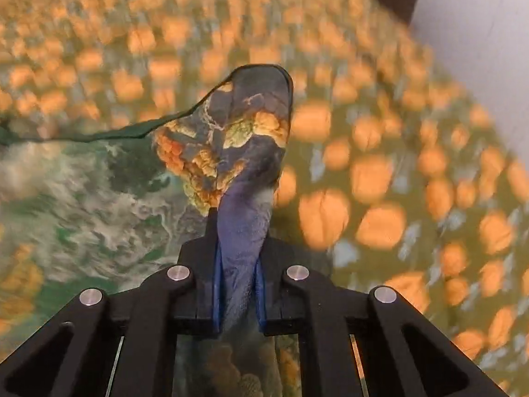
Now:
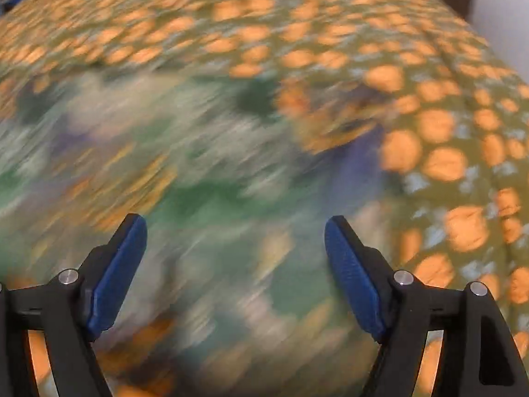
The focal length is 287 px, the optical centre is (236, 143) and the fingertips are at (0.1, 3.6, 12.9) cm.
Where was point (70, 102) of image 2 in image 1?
out of view
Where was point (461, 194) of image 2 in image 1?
[398, 261]
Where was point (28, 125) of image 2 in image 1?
out of view
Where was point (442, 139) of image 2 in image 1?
[377, 197]
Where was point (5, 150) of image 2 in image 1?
out of view
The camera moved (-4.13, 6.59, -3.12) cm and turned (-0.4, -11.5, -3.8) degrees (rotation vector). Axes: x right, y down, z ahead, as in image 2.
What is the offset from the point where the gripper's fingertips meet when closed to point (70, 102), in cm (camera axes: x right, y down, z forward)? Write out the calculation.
Same point in image 1: out of view, so can't triangulate
Estimated depth ~ 25.9 cm
Right of the camera ~ -17.2 cm
Down from the camera ~ -4.2 cm
Offset = (right, down, depth) - fingertips = (-17.2, -4.2, 25.9) - (0.1, 3.6, 12.9) = (-17.3, -7.8, 13.0) cm
Is that point where the fingertips would close? no
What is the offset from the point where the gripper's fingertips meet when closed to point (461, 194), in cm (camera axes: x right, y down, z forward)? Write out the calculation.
Same point in image 1: (398, 261)
Lens distortion: too large to triangulate
Estimated depth ~ 21.2 cm
Right of the camera ~ 21.9 cm
Down from the camera ~ 5.0 cm
Offset = (right, down, depth) - fingertips = (21.9, 5.0, 21.2) - (0.1, 3.6, 12.9) = (21.8, 1.4, 8.3) cm
Is that point where the fingertips would close? no
